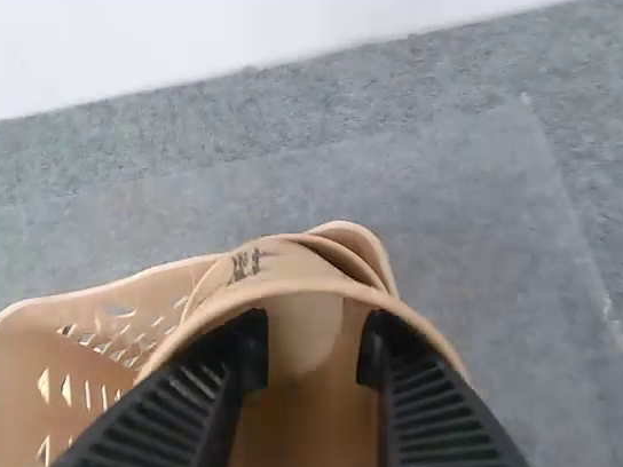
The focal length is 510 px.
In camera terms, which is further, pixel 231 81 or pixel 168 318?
pixel 231 81

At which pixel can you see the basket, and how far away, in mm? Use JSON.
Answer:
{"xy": [34, 369], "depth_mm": 204}

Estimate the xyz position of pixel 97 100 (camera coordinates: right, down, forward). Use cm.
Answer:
(-18.4, -11.5, 44.9)

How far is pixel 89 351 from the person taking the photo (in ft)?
0.79

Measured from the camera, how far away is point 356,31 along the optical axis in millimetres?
435

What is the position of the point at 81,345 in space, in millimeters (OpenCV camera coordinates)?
(-104, 50, 233)

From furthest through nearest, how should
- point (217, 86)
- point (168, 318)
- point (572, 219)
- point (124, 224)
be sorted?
point (217, 86), point (124, 224), point (572, 219), point (168, 318)

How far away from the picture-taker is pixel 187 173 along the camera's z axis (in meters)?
0.40

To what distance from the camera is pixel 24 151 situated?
432mm

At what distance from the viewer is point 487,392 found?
0.31 meters

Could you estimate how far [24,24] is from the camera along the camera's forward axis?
1.229 ft

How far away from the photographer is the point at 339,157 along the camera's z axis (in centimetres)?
39.6

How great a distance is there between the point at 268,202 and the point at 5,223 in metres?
0.21

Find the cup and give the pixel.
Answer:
[298,301]

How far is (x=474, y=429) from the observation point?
91mm

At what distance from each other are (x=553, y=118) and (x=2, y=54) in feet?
1.37

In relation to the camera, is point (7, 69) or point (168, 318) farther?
point (7, 69)

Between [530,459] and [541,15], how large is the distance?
1.153 feet

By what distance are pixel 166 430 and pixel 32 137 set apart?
1.393 ft
